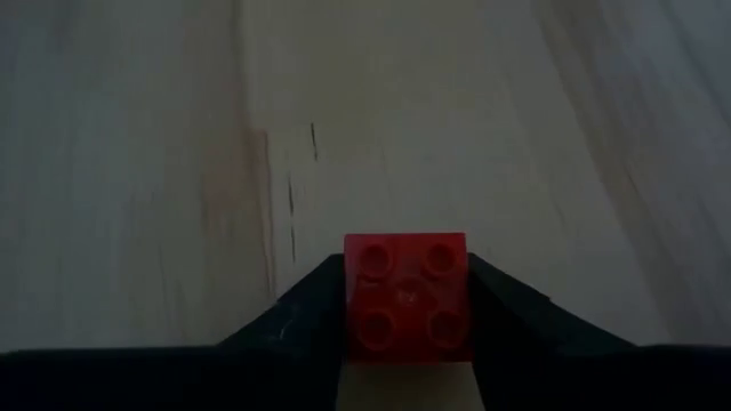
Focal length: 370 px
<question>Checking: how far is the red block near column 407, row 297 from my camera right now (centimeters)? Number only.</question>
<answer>8.8</answer>
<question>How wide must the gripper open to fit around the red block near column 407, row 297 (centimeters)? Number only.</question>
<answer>2.9</answer>
